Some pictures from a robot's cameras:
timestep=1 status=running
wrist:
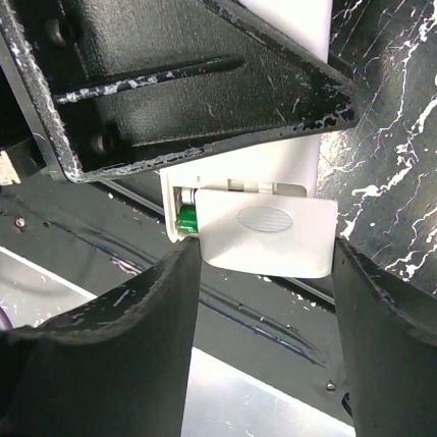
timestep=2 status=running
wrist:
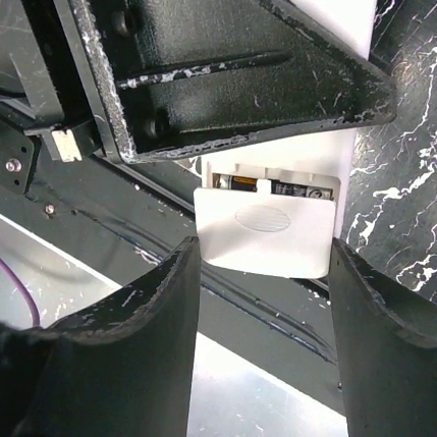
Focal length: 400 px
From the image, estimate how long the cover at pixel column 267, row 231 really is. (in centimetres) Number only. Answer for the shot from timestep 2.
4.7
